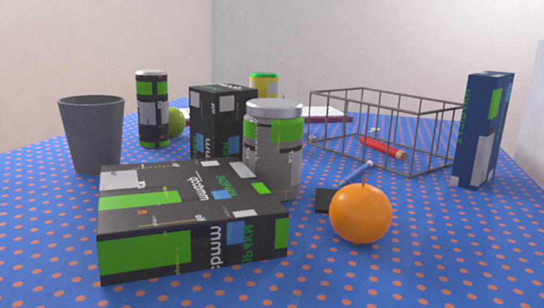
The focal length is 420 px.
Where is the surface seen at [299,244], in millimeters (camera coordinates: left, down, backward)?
(-28, 93, -427)

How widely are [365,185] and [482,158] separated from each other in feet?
0.803

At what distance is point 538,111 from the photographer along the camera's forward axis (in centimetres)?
94.8

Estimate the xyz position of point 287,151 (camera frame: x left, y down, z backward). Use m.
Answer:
(-0.018, -0.003, -0.502)

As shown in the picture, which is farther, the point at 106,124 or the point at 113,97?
the point at 113,97

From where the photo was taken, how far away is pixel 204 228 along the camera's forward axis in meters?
0.363

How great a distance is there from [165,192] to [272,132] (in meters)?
0.145

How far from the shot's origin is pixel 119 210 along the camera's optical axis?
37.7 cm

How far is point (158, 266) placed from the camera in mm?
358

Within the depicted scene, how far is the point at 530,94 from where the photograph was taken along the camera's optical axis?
3.309ft

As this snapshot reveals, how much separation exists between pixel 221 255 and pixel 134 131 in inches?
21.57

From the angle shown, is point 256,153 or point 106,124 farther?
point 106,124

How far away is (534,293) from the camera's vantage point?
1.183 ft

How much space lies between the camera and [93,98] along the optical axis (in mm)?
635

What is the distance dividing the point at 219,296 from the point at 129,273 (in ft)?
0.260

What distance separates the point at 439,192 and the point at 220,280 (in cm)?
36.3

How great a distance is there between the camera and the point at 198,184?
44.5 cm

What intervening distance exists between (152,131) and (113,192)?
0.317 meters

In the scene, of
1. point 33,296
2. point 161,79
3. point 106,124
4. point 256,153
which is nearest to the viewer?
point 33,296

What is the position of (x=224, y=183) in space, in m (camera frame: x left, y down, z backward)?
(0.052, 0.032, -0.452)

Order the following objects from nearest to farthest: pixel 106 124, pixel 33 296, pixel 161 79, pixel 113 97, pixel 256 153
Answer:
pixel 33 296 → pixel 256 153 → pixel 106 124 → pixel 113 97 → pixel 161 79

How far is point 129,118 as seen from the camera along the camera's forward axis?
0.964 meters
